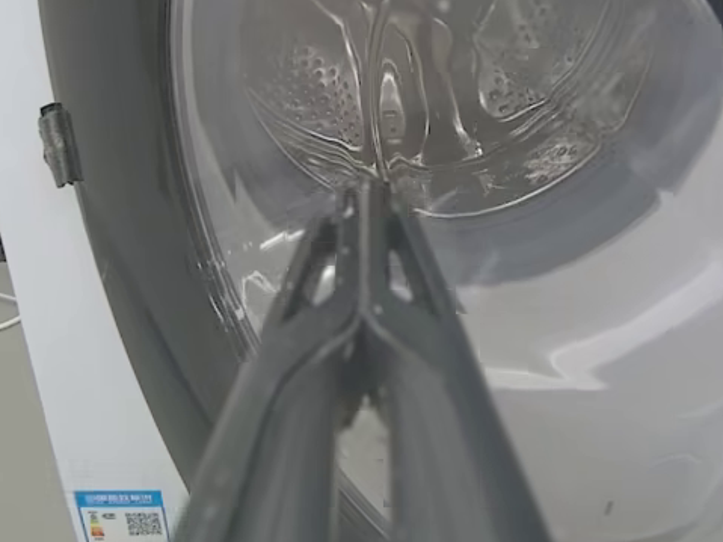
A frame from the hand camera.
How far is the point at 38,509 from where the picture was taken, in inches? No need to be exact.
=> 31 in
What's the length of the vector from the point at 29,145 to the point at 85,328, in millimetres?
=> 138 mm
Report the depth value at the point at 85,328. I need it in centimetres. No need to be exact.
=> 52 cm
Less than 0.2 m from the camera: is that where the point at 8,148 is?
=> no
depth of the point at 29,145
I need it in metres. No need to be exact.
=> 0.44 m
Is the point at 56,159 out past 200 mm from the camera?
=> yes
